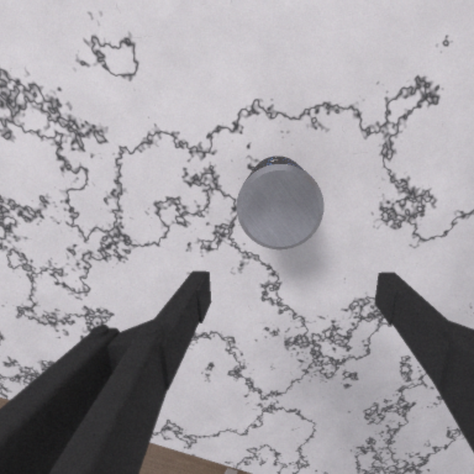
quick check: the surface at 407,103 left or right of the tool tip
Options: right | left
right
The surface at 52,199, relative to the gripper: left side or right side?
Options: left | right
left
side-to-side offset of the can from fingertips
left: 0.6 centimetres
